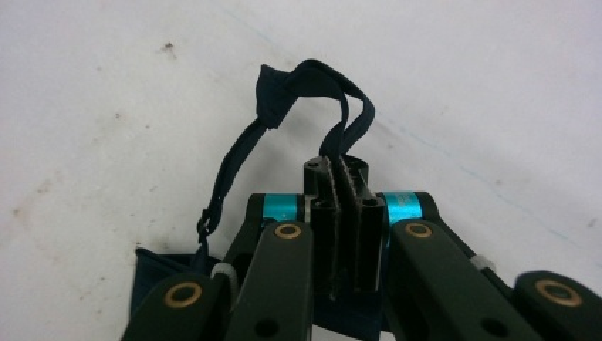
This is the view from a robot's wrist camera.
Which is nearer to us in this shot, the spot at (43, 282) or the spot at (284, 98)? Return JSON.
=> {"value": "spot at (284, 98)"}
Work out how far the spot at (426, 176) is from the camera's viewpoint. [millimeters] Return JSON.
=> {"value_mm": 139}
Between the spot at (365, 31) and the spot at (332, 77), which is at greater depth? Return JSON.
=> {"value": "spot at (365, 31)"}
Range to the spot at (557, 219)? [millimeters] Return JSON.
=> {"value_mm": 128}
